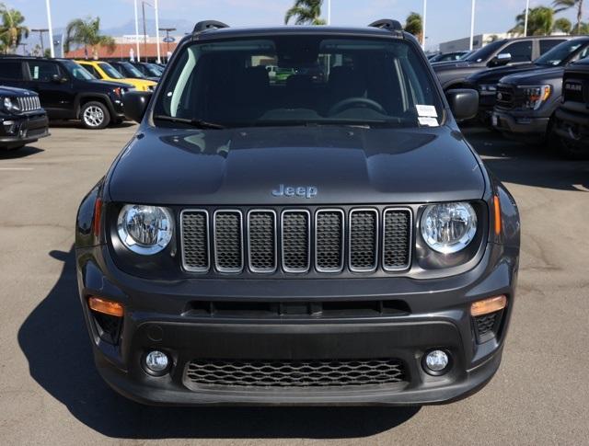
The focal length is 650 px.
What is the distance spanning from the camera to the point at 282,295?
251cm

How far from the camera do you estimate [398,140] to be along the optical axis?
3268 millimetres

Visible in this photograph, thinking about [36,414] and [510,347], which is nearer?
[36,414]

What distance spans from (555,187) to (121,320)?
6963 mm

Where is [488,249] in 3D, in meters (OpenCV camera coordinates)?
(0.80, 0.11, 2.69)

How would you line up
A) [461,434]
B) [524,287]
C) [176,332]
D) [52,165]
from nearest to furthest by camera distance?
[176,332] → [461,434] → [524,287] → [52,165]

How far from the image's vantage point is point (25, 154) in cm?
1184

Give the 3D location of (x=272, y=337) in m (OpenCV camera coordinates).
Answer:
(-0.08, 0.44, 2.51)

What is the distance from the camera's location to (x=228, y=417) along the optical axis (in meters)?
3.12

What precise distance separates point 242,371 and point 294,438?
533 millimetres

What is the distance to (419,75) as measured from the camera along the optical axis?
4.04 meters

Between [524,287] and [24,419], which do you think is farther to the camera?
[524,287]

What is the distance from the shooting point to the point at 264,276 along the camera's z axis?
260 cm

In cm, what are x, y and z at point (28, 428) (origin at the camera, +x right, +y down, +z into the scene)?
(-125, 97, 305)

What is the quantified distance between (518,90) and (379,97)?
719 cm

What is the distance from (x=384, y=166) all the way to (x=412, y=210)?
0.30 m

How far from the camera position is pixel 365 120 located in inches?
146

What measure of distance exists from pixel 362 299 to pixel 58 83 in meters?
15.5

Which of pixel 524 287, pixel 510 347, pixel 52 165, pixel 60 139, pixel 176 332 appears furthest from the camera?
pixel 60 139

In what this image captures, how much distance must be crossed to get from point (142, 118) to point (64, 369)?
1580mm

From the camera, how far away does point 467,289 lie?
2586mm

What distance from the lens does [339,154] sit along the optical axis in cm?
296

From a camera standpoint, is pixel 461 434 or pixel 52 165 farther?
pixel 52 165
